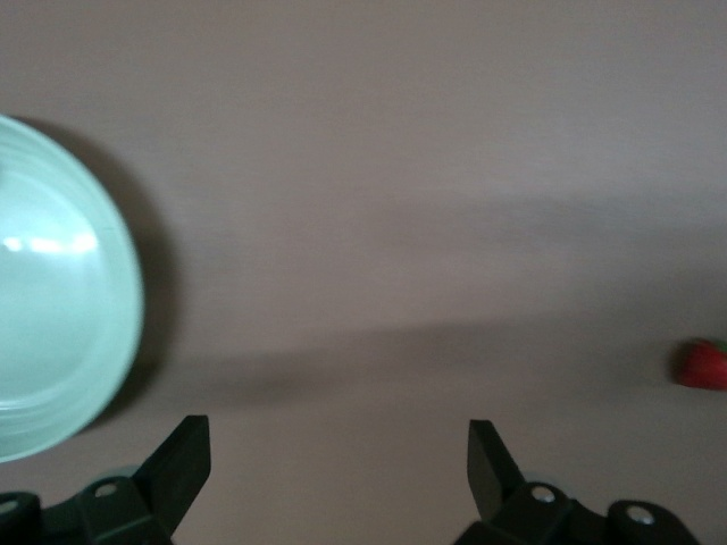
What depth would a depth sensor at the camera report for point <334, 528>? Answer: 29.2 cm
What's the camera depth reading for point <365, 177>? Answer: 26.7 cm
farther from camera: point <52, 511> than point <549, 126>? Answer: no
Point <710, 165>: less than 10 cm from camera? Answer: no
Distance of point <187, 327> from camera < 10 cm? Answer: no
